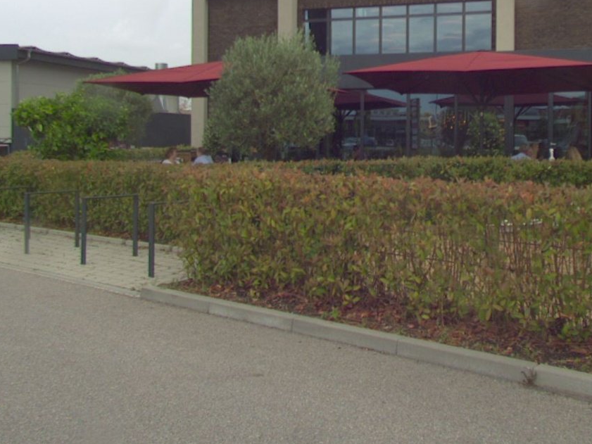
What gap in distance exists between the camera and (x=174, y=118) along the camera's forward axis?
36605 millimetres

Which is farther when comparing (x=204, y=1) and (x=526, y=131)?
(x=204, y=1)

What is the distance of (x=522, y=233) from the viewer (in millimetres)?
4587

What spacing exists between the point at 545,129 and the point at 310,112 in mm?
10287

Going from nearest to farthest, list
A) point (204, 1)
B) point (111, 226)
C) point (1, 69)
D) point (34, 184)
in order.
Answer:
point (111, 226)
point (34, 184)
point (204, 1)
point (1, 69)

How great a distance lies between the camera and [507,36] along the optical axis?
20815 mm

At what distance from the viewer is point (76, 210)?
10.1 meters

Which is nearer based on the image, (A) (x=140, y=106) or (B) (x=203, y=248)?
(B) (x=203, y=248)

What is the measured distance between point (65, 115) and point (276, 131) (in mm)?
5863

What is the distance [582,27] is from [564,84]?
6697 millimetres

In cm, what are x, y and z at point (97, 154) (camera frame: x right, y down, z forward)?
(-373, -126, 1356)

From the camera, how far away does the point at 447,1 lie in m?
21.8

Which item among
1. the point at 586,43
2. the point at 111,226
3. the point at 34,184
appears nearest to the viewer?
the point at 111,226

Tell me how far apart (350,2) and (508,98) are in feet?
25.7

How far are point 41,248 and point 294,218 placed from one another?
566cm

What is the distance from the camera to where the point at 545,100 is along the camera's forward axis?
62.6ft

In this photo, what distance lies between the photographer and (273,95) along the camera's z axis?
920cm

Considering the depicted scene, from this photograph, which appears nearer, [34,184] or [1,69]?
[34,184]

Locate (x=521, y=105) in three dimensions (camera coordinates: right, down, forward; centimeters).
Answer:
(581, -290, 1746)

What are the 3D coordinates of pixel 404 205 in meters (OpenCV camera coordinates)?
(0.81, -0.12, 5.18)

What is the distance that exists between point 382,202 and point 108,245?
6072 mm

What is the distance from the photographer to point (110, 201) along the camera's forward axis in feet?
34.9

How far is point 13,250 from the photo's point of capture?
9.95 meters
